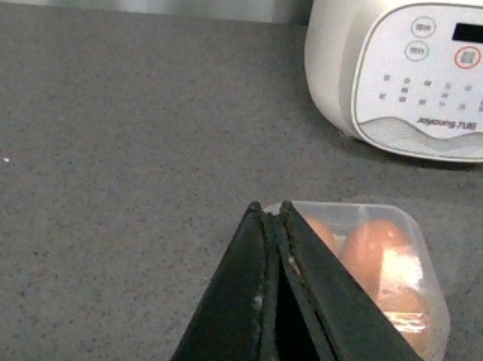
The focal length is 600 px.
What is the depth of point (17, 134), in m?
0.513
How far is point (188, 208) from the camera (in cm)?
44.3
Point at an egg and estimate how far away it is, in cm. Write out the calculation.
Location: (377, 250)
Opposite edges: (356, 227), (397, 278)
Span in pixels = sqrt((397 - 356)^2 + (278 - 227)^2) = 65 px
Physical span: about 3.7 cm
Distance = focal length * physical span / span in pixels = 600 * 3.7 / 65 = 34.2 cm
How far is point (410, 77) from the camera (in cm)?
44.3
